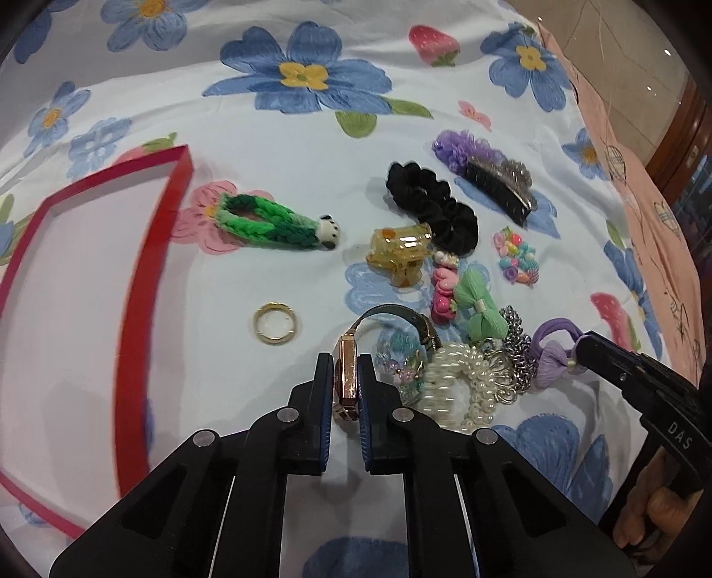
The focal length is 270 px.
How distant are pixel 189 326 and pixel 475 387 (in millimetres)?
159

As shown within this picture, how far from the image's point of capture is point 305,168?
8.54 inches

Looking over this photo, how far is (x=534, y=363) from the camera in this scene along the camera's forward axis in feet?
0.481

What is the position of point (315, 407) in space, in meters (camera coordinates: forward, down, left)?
(0.083, 0.037, 0.009)

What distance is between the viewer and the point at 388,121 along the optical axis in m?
0.286

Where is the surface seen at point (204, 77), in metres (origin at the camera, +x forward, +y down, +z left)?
(0.269, -0.315, 0.203)

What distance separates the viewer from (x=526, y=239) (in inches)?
8.72

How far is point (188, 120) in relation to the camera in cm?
23.2

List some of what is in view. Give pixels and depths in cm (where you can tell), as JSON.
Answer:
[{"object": "black scrunchie", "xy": [434, 209], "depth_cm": 18.9}, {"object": "green bow tie", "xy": [483, 303]}, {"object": "peach cloth", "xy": [639, 186]}, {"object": "gold ring", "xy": [275, 323]}, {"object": "green braided band", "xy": [267, 222]}, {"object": "rose-gold watch", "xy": [347, 378], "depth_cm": 12.0}]

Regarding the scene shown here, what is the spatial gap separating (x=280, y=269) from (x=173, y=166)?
157 mm

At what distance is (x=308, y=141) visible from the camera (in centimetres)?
23.7

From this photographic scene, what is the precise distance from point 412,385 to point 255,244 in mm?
128

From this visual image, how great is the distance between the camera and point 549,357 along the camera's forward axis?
134 mm

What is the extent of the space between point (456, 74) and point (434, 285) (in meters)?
0.509

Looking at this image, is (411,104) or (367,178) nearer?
(367,178)

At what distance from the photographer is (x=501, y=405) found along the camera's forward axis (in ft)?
0.438

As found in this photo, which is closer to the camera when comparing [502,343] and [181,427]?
[181,427]

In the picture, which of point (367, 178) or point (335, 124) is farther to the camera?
point (335, 124)
